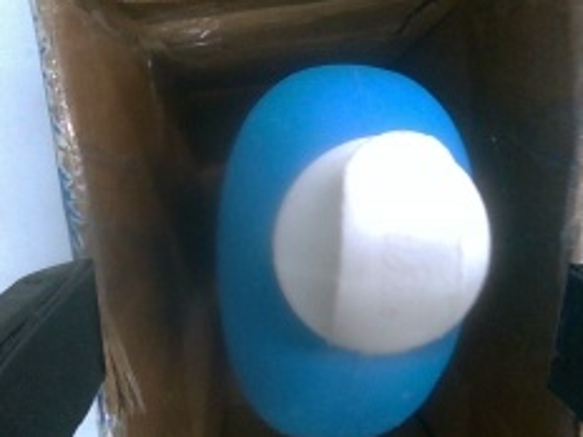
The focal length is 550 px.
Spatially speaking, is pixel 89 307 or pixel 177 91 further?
pixel 177 91

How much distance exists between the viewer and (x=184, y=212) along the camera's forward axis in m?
0.201

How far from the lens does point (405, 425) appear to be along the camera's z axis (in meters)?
0.215

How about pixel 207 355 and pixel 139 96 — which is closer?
pixel 139 96

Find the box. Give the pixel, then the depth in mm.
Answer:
[154,325], 141 mm

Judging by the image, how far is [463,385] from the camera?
17.0cm

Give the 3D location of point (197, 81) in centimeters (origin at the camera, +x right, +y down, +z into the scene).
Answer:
(-3.9, -5.6, 22.6)

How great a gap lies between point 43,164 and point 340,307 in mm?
234

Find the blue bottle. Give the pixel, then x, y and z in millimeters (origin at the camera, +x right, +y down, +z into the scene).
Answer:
(343, 259), at (7, 6, 79)

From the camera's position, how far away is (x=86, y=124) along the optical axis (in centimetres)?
10.9

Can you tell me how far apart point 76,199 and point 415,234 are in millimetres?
64

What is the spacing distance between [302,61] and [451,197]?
0.145 metres

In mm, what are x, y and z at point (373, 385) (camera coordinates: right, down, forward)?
(16, 33, 107)

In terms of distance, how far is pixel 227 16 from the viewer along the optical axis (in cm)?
15.8

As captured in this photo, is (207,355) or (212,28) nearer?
(212,28)

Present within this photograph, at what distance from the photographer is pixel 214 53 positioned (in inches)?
7.51

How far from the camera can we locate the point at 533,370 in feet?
0.418

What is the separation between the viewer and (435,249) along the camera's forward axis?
80 mm

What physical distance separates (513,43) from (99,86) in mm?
94
